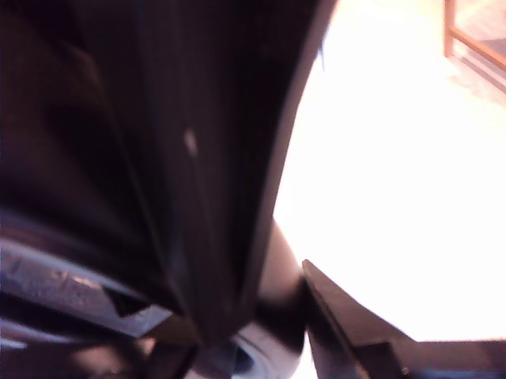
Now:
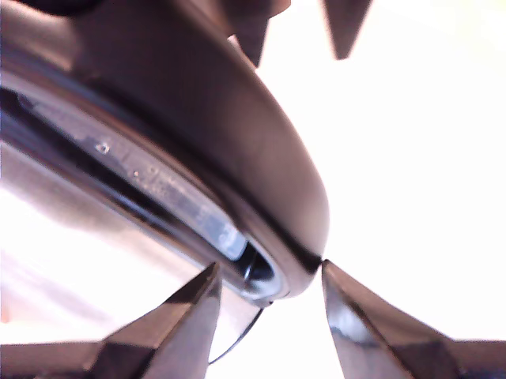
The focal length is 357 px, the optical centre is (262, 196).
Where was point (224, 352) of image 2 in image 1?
out of view
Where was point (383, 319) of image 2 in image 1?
on the gripper
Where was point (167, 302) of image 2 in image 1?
on the gripper
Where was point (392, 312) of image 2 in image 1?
on the gripper
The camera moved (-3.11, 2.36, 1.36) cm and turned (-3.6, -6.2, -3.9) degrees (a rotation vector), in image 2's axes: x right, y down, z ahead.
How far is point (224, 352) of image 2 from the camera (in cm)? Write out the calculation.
Same point in image 1: out of view, so can't triangulate
Depth by eye ≈ 22.2 cm
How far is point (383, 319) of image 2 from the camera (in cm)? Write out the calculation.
Same point in image 1: it moves with the camera, so can't triangulate
Depth by eye ≈ 8.8 cm
